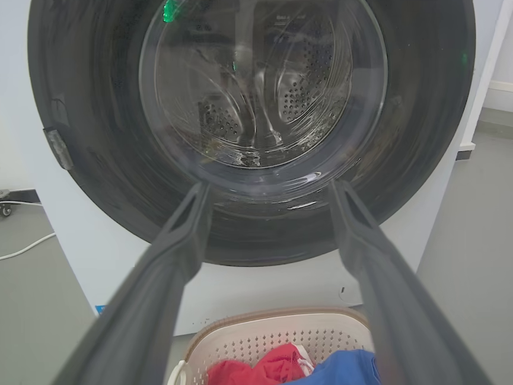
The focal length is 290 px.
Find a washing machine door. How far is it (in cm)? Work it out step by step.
Pixel: (85, 111)
Endpoints: (40, 115), (461, 115)
Span in the image = 461 − 40 = 421 px
Actual span ≈ 48.8 cm
Distance = focal length × actual span / span in the image = 290 × 48.8 / 421 = 33.6 cm
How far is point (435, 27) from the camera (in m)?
0.321
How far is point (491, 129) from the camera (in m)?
1.501
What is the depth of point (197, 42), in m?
0.342
